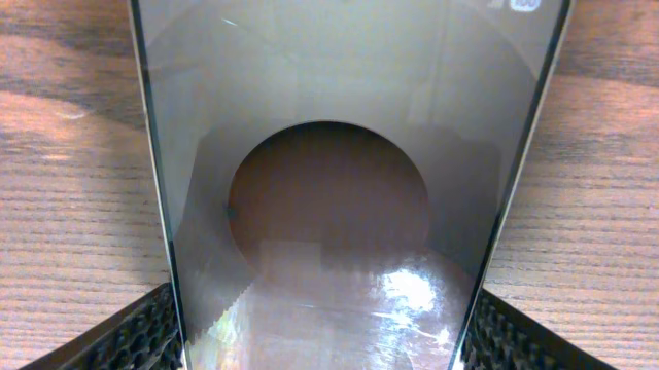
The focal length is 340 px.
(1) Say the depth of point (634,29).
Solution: 0.067 m
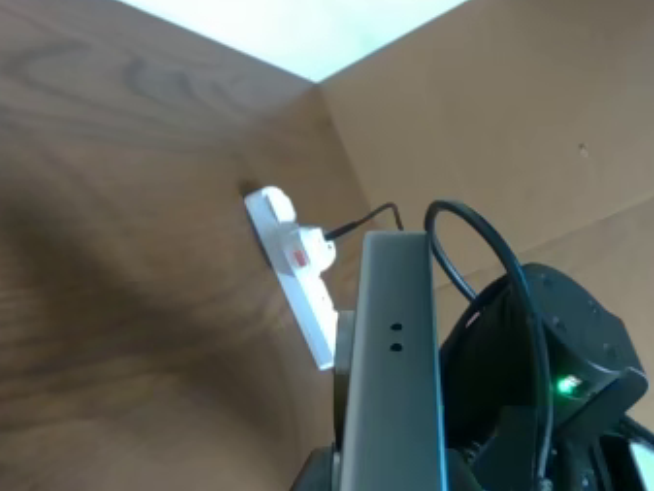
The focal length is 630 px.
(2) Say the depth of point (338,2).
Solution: 0.854 m
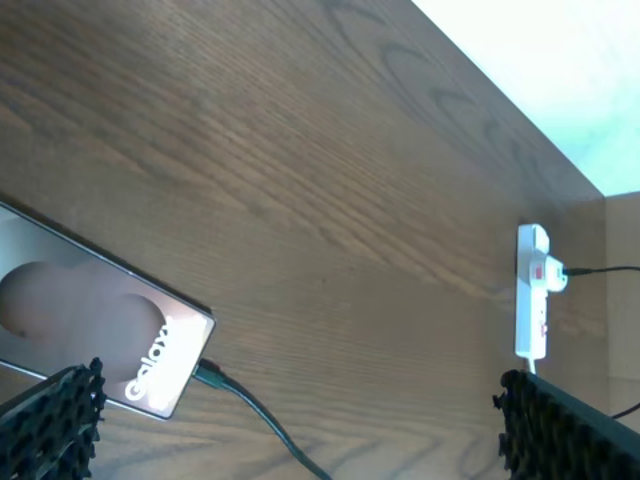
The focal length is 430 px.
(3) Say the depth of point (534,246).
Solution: 0.676 m
